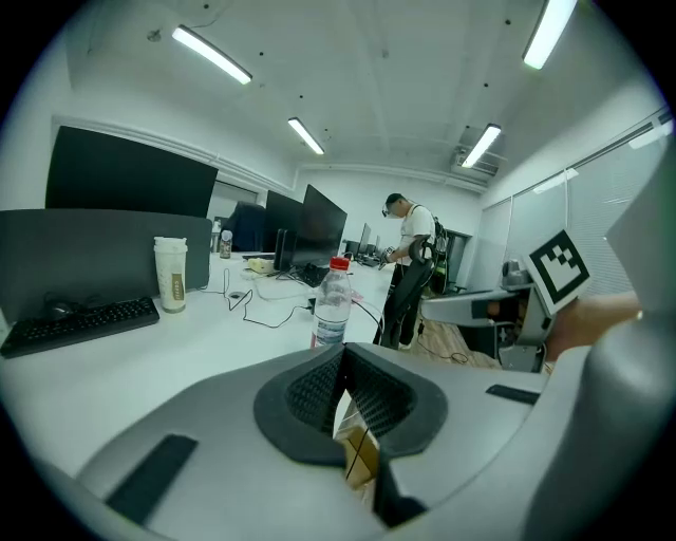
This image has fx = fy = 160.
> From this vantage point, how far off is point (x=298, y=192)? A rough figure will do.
Around 401cm.
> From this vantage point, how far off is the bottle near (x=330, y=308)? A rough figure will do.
Around 26cm.
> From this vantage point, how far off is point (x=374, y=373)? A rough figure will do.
Around 7cm.
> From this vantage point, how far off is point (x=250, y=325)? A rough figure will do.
Around 38cm.
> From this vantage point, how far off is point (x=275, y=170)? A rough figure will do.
Around 326cm.
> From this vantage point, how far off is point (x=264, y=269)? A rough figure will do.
Around 81cm.
